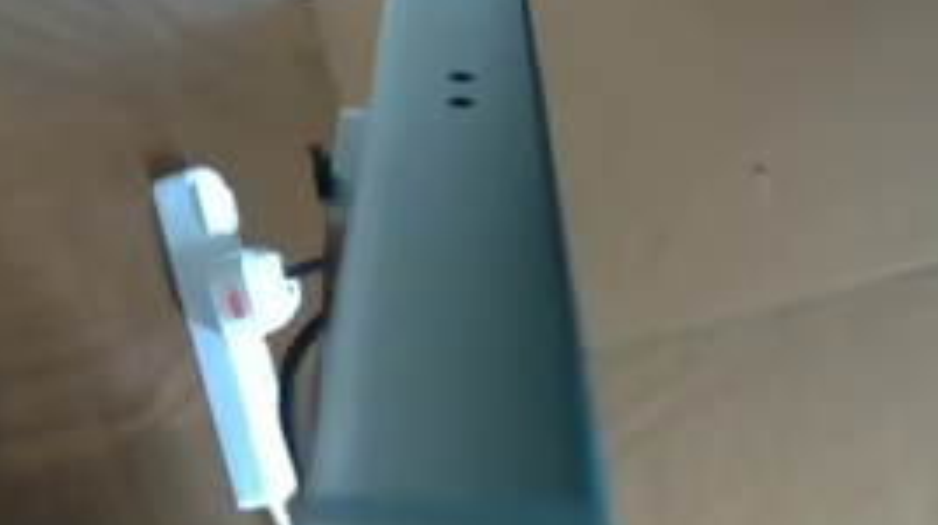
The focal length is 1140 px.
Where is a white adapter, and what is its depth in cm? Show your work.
Position in the image: (239, 288)
Edge pixels: (193, 351), (284, 325)
Span in the image = √((284 − 193)² + (351 − 325)²) = 95 px
Actual span ≈ 5.7 cm
Distance from the camera = focal length × actual span / span in the image = 1140 × 5.7 / 95 = 68.4 cm
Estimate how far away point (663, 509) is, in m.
1.01
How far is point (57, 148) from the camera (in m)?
0.59
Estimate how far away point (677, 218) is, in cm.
100.2
